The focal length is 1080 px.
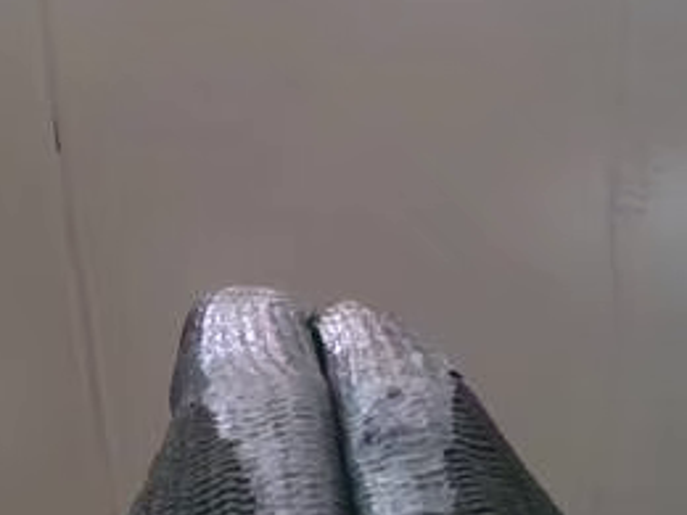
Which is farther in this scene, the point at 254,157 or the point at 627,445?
the point at 627,445

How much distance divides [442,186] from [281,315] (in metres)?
0.195

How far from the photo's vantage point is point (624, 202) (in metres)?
0.301

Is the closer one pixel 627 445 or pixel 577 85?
pixel 577 85

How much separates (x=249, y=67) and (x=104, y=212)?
1.86 inches

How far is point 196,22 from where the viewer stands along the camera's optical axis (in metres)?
0.237

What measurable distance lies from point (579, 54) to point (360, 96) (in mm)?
61

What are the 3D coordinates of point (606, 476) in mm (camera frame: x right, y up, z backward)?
(78, -66, -333)

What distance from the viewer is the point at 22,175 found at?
0.232 meters

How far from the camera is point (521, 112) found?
0.911 ft

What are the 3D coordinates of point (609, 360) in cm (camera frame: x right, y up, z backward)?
(7.5, -2.9, -31.8)

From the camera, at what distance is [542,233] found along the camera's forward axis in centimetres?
29.3

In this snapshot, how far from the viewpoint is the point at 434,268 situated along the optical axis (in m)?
0.283

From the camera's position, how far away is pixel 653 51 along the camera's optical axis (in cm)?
28.8

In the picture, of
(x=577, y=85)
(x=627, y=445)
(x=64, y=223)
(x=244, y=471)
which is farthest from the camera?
(x=627, y=445)

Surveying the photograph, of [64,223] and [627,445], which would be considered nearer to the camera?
[64,223]

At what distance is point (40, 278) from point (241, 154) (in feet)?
0.180

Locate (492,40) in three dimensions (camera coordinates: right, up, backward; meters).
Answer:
(0.036, 0.053, -0.267)

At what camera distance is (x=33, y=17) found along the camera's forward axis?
0.729ft

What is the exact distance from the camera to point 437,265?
0.283 m

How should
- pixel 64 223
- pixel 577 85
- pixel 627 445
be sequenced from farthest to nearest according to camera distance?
1. pixel 627 445
2. pixel 577 85
3. pixel 64 223

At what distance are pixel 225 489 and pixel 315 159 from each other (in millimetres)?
196

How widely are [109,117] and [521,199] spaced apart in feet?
0.367
